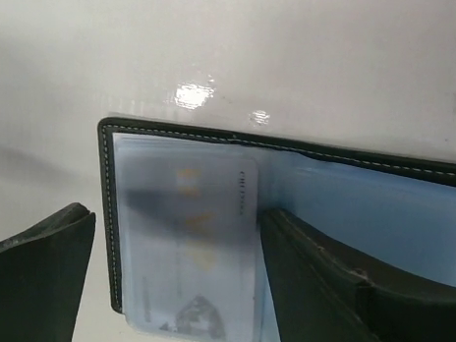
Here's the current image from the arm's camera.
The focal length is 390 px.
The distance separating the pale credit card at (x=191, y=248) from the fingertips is 2.3 cm.
